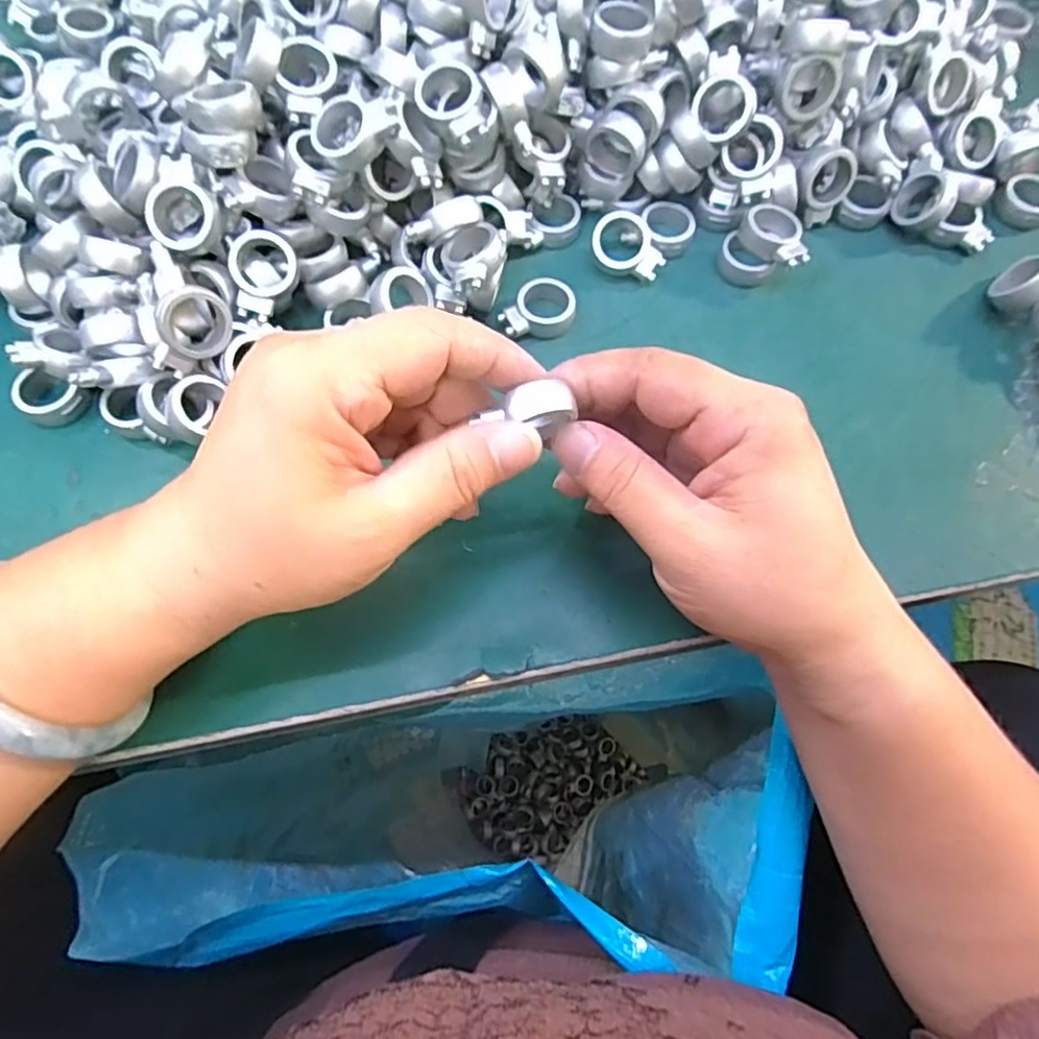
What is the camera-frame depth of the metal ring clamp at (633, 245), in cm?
29.5
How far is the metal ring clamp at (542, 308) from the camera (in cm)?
28.4
